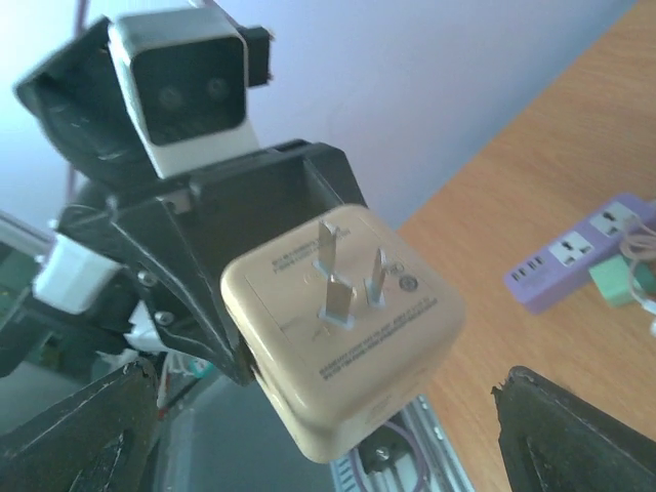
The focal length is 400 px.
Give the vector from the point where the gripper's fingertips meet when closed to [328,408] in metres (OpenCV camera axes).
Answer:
(0.000, 0.006, 0.002)

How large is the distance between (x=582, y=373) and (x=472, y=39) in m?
0.528

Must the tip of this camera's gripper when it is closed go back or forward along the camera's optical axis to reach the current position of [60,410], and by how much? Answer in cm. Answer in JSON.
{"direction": "back", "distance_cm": 3.1}

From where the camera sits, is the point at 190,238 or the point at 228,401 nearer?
the point at 190,238

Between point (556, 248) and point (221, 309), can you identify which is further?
point (556, 248)

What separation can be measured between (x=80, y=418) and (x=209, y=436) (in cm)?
82.3

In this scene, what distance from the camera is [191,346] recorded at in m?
0.165

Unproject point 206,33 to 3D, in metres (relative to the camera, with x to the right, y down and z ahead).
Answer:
(-0.042, -0.074, 0.140)

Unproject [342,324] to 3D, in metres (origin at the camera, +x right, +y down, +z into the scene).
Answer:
(0.005, 0.022, 0.109)

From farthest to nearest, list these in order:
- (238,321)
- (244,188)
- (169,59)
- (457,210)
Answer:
(457,210) > (244,188) > (169,59) > (238,321)

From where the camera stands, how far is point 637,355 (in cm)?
36.2

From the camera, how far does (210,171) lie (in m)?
0.178

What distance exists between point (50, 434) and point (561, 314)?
0.479 meters

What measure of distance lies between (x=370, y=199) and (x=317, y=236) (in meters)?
0.644

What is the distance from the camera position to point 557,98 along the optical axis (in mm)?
621

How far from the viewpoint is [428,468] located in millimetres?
442

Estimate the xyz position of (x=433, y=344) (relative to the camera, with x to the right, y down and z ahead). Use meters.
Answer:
(0.029, 0.027, 0.108)

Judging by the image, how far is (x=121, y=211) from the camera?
0.154 meters

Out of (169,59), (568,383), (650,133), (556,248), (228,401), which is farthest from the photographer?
(228,401)

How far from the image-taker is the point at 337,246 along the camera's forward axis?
126 millimetres

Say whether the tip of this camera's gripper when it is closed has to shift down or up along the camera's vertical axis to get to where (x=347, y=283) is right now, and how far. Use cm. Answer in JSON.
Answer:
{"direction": "up", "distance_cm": 2.2}

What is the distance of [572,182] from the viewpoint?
0.515m

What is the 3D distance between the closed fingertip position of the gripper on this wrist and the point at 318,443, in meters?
0.024

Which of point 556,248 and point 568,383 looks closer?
point 568,383

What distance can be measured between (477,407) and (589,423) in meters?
0.427

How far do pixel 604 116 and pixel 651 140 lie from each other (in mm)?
86

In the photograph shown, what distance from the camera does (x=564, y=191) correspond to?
517mm
